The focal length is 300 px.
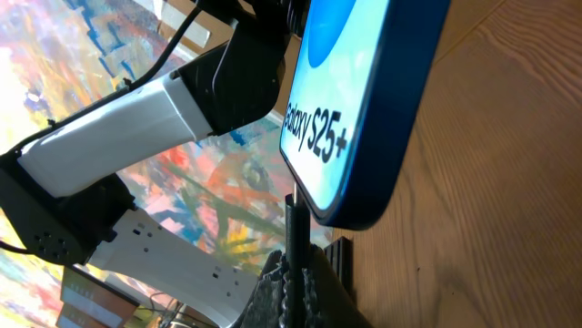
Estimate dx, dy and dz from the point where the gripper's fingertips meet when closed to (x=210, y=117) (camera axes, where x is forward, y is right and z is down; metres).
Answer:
(0.125, -0.058, -0.068)

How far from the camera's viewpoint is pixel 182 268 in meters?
0.340

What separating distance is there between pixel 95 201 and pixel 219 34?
594 mm

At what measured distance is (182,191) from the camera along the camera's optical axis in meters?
1.176

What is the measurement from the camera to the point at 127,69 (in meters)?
0.873

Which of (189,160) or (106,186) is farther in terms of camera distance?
(189,160)

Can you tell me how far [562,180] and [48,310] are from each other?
294.1 centimetres

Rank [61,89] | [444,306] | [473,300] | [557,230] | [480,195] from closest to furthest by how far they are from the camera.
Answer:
[557,230], [473,300], [444,306], [480,195], [61,89]

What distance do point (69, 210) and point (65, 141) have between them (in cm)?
7.9

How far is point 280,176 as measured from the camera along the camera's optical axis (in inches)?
40.60

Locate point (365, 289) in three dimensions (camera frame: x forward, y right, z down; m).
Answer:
(0.473, 0.124, 0.204)

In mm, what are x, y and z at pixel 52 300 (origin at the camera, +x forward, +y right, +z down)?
(2036, -1644, 959)

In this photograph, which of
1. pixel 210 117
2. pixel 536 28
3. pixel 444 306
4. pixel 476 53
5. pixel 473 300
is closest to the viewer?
pixel 210 117

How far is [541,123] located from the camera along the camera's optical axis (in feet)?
1.220

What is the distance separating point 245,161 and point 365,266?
2.015 feet

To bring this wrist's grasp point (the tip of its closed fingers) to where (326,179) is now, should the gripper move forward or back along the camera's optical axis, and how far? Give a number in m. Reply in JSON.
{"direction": "back", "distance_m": 0.048}

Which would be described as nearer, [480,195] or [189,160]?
[480,195]

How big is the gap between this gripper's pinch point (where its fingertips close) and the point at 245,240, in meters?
1.246

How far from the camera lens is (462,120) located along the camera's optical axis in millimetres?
503

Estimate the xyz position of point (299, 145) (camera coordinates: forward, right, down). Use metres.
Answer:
(0.072, 0.003, -0.004)

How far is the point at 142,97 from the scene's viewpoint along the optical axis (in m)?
0.219

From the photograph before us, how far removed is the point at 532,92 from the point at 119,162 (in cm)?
52.3

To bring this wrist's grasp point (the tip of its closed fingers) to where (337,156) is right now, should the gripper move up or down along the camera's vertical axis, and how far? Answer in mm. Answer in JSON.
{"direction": "up", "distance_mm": 36}

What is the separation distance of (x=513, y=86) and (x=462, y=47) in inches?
9.34

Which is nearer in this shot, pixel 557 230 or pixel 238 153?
pixel 557 230

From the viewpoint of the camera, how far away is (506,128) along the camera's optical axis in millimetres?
415

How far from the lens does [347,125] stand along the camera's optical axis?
4.2 centimetres
